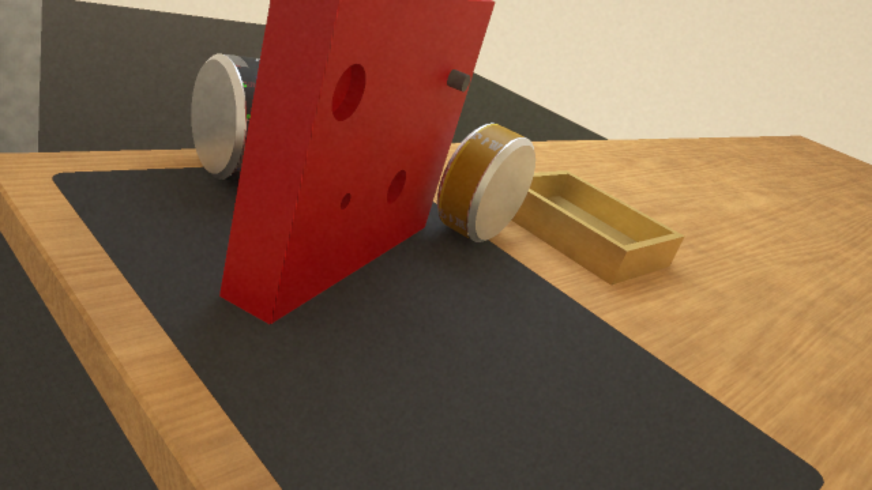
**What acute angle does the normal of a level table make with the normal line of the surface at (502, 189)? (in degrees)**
90 degrees.

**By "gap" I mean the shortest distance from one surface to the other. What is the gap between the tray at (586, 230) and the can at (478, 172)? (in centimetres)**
2 cm.

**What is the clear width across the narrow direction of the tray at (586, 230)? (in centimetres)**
9 cm.

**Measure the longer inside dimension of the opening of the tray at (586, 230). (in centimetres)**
12 cm.

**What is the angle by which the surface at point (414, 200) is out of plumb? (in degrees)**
0 degrees.

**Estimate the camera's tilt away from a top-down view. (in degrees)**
65 degrees.

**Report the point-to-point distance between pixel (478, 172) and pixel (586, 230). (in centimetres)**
11 cm.

